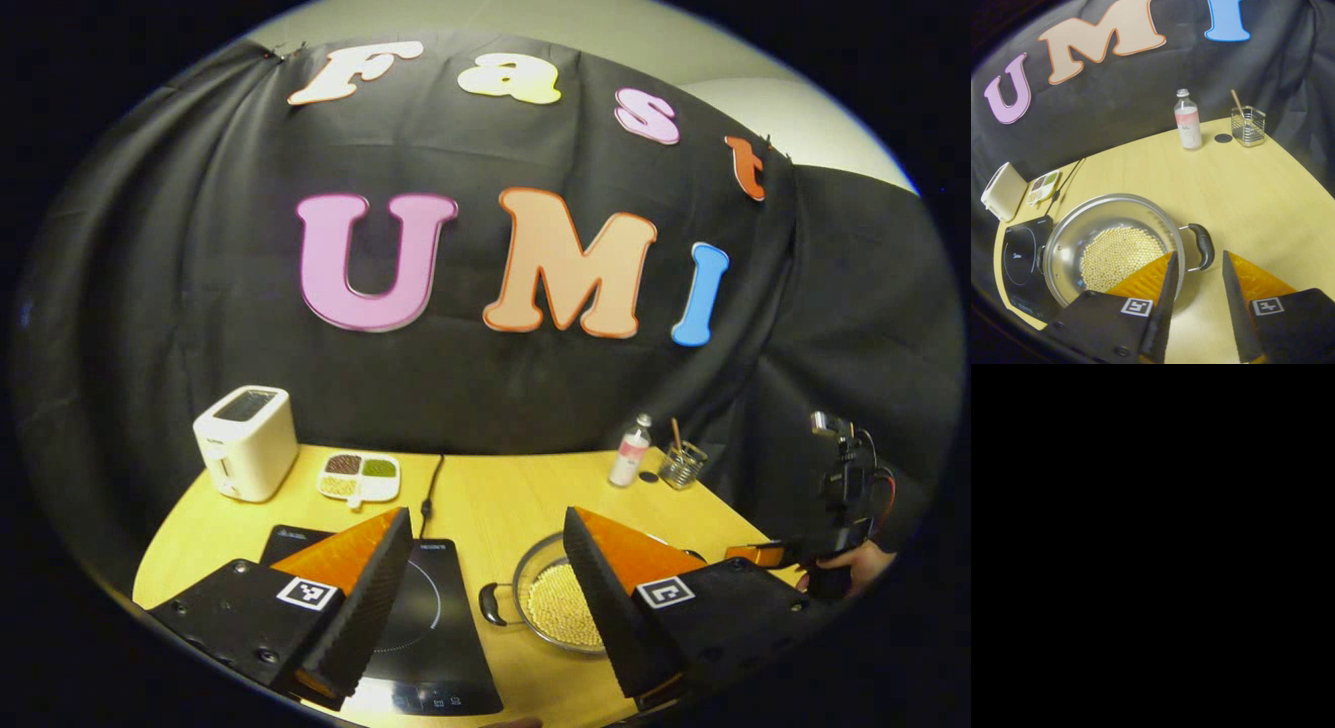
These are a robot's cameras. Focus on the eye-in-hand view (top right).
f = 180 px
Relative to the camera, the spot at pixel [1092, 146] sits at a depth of 0.64 m.
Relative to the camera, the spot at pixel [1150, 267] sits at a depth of 0.11 m.
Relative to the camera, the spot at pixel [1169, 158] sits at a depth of 0.50 m.
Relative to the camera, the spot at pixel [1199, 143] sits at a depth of 0.48 m.
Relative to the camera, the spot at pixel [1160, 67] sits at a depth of 0.44 m.
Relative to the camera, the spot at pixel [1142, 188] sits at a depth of 0.44 m.
